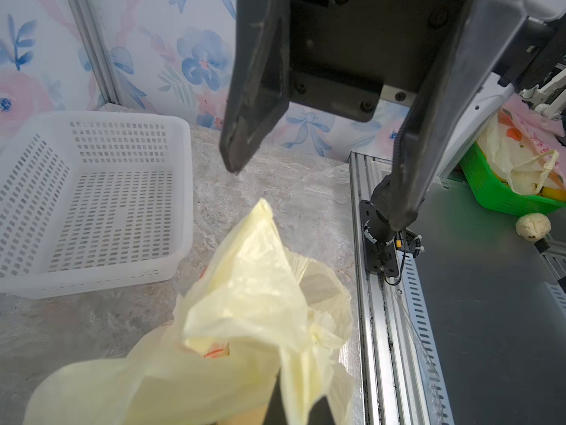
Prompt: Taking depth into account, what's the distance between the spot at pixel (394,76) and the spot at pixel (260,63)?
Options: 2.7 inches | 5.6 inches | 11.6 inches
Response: 2.7 inches

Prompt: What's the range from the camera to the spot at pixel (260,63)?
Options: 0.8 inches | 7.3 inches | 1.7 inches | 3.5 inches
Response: 3.5 inches

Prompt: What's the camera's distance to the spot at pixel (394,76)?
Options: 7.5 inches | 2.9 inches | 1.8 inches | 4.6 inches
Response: 4.6 inches

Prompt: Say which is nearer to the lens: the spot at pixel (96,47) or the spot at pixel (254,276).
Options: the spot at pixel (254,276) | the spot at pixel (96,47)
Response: the spot at pixel (254,276)

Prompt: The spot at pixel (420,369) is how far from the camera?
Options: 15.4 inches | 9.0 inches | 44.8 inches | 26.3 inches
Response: 15.4 inches

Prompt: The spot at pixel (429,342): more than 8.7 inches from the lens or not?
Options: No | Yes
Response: Yes

